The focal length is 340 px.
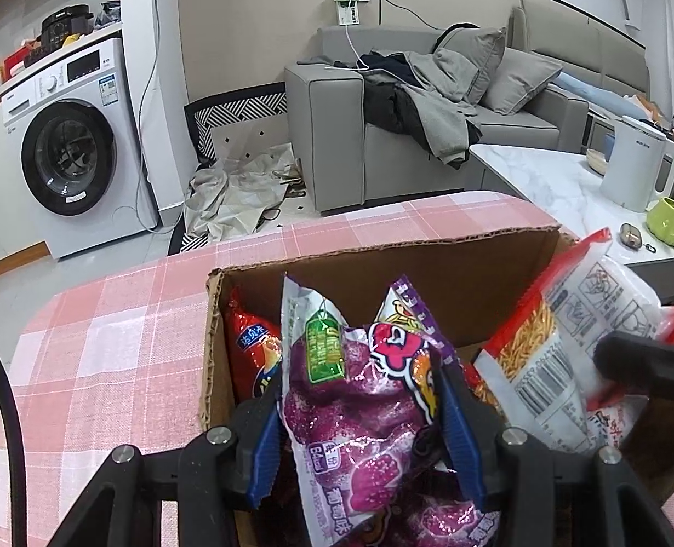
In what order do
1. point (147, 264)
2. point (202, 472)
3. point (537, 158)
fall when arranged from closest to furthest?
point (202, 472) < point (147, 264) < point (537, 158)

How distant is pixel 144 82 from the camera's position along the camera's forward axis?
1.292m

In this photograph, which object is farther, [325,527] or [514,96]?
[514,96]

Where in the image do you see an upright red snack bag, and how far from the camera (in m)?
[253,348], 0.182 m

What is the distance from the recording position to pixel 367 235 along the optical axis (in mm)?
442

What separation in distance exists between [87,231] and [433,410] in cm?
213.2

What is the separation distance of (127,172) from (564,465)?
1962 mm

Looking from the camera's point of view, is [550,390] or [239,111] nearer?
[550,390]

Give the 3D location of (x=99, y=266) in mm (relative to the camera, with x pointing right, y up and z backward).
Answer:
(-1352, 51, -1559)

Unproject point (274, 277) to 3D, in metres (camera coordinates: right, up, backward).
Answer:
(-0.038, -0.002, -0.201)

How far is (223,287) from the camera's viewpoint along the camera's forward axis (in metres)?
0.193

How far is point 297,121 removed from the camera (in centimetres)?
180.3

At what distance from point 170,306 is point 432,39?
7.777ft

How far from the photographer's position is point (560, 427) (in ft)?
0.372

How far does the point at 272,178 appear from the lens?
83.38 inches

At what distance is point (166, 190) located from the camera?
1702 mm

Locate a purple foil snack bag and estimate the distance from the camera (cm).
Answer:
[377,434], 10.1 cm

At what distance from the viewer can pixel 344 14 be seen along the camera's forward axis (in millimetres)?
1753

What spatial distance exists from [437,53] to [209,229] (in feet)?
5.442
